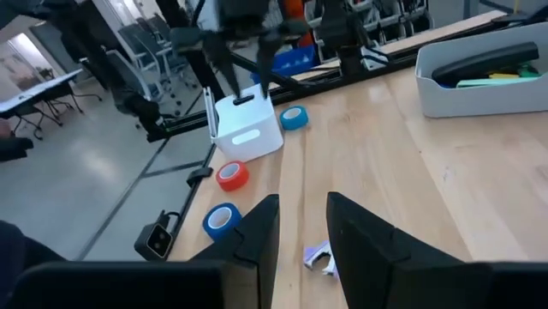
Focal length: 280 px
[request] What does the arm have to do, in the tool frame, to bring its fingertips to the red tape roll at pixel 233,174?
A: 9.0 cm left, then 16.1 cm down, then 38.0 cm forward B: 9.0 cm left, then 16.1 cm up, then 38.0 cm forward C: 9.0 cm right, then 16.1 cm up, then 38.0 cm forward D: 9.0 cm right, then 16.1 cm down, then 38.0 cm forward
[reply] A
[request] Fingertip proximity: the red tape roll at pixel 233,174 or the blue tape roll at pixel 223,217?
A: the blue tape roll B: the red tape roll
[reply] A
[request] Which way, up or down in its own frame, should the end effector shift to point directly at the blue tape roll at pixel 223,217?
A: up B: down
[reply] B
